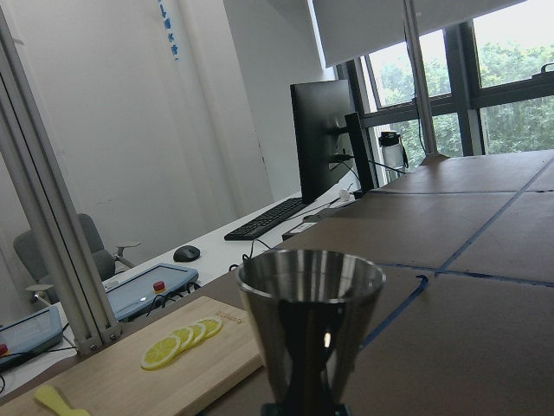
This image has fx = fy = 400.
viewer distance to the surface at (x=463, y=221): 79.7 cm
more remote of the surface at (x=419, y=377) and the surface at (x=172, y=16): The surface at (x=172, y=16)
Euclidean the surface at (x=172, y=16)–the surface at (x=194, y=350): 249.8 cm
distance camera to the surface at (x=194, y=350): 53.9 cm
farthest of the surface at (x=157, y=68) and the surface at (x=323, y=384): The surface at (x=157, y=68)
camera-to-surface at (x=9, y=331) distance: 102.0 cm
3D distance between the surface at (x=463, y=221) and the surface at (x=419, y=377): 46.6 cm
